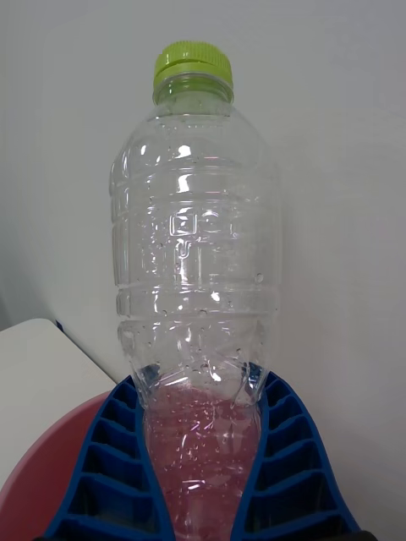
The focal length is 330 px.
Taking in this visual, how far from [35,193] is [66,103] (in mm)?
199

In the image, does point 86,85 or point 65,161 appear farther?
point 65,161

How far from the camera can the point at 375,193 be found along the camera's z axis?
183 mm

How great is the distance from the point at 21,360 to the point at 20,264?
0.803ft

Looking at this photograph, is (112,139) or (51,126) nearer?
(112,139)

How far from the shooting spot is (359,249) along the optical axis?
19.9 cm

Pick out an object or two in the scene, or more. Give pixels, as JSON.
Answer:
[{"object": "PET bottle", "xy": [192, 253]}]

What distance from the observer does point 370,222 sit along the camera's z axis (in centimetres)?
19.0

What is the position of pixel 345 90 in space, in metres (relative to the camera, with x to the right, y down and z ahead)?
(0.078, -0.097, 0.176)

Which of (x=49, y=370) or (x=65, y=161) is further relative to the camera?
(x=49, y=370)

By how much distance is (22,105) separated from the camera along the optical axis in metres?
0.457

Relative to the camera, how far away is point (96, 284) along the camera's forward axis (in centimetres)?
48.1

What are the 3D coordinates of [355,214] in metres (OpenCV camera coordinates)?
(0.091, -0.034, 0.193)

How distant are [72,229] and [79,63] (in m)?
0.215

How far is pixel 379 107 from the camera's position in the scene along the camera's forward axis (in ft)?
0.552

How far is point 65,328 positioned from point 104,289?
0.234 meters

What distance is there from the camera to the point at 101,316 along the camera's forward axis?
0.504 meters

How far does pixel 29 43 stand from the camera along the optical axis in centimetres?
39.0
